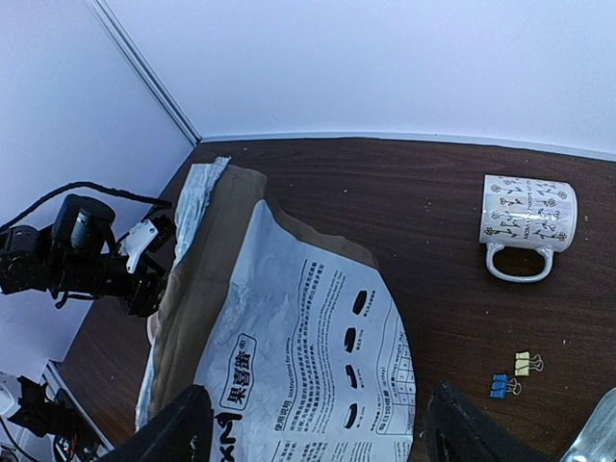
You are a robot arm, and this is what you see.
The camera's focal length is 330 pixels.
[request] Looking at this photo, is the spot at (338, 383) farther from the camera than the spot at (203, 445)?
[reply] Yes
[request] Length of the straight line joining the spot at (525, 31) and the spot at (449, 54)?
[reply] 0.128 m
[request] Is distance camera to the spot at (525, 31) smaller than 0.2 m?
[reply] No
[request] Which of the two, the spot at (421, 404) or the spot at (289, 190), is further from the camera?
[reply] The spot at (289, 190)
